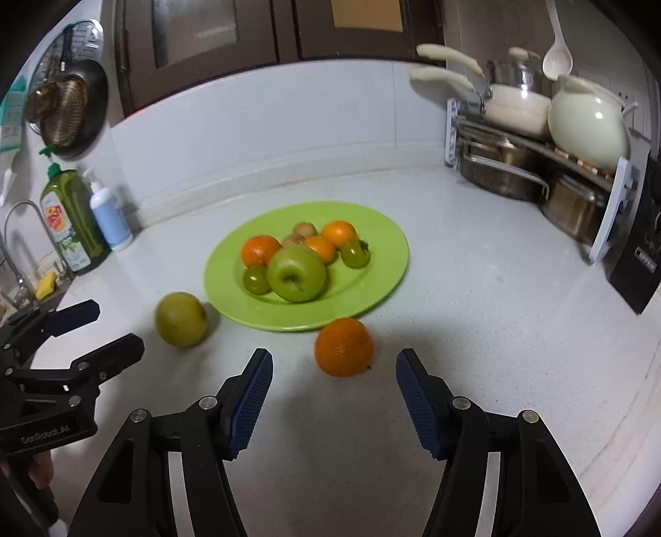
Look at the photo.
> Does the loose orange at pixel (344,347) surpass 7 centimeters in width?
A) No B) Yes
A) No
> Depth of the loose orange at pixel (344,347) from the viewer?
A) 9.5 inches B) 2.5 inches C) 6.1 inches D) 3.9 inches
C) 6.1 inches
